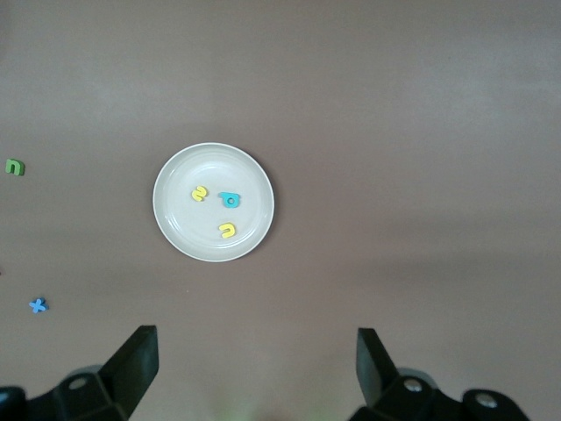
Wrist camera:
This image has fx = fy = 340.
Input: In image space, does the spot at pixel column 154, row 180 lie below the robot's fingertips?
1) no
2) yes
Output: 1)
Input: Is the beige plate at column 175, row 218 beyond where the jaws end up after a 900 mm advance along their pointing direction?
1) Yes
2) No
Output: 2)
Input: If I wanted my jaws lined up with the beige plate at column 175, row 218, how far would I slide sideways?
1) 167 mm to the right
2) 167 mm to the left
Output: 2)
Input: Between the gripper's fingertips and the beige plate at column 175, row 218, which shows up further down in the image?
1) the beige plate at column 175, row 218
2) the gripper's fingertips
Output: 2)
